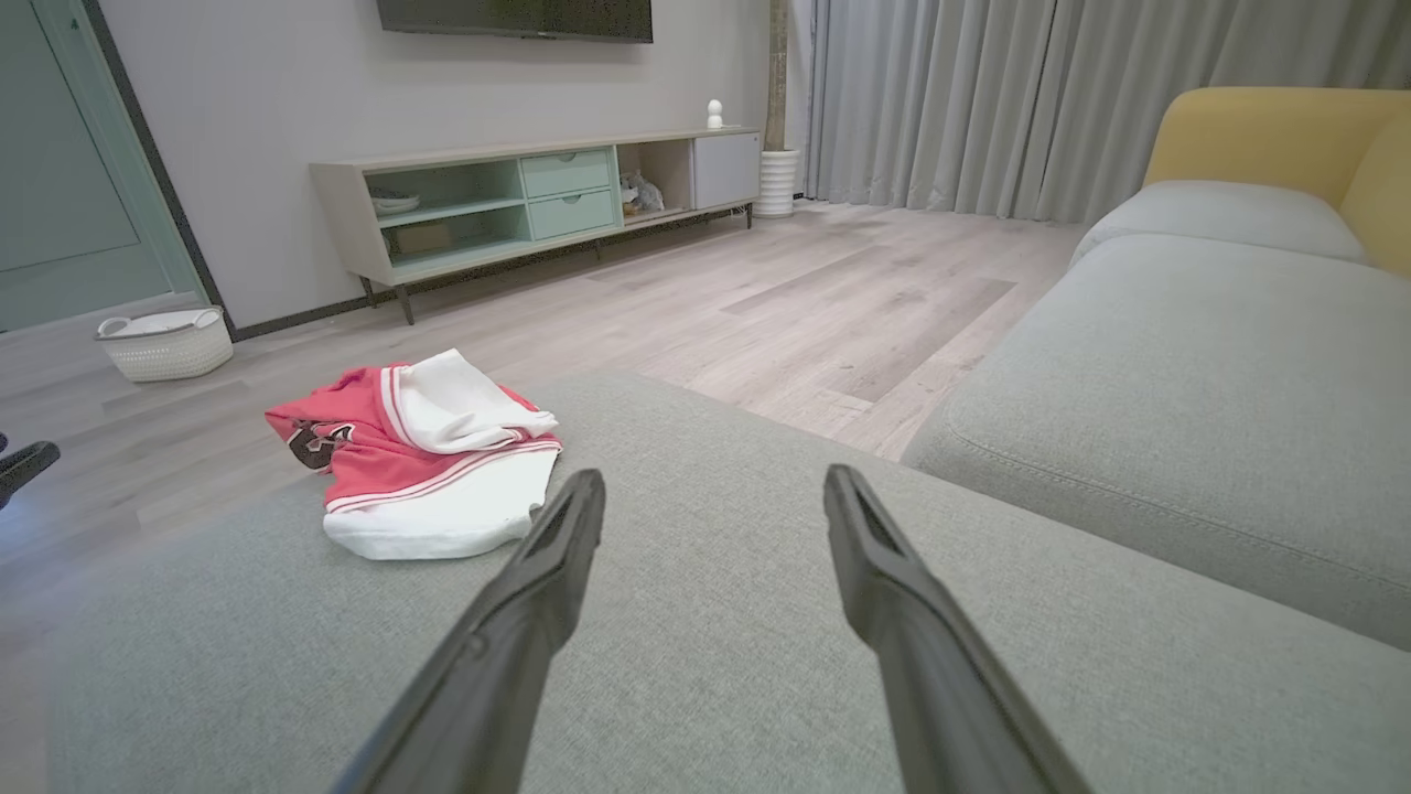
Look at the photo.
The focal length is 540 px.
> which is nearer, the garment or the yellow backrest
the garment
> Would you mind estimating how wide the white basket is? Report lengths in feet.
0.7 ft
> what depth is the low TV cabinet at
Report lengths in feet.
6.8 ft
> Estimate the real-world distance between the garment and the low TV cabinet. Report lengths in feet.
6.4 ft
